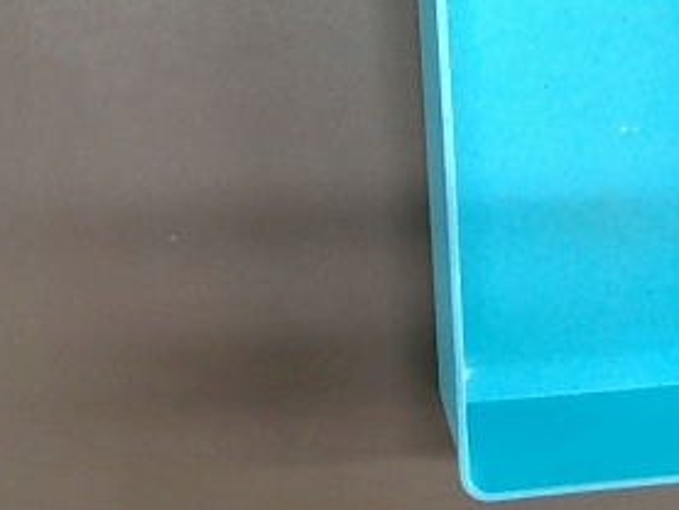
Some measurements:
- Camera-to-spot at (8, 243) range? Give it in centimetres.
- ~51.4 centimeters
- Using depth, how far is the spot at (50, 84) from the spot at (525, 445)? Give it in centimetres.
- ~31.8 centimeters
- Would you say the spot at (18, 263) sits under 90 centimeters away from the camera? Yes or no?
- Yes
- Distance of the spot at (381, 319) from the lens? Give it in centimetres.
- ~54.4 centimeters
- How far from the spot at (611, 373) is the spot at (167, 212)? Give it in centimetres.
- ~27.1 centimeters
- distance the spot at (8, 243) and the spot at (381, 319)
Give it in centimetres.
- ~21.3 centimeters
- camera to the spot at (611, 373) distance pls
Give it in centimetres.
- ~56.4 centimeters
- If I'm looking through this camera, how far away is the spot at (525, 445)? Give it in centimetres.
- ~51.4 centimeters
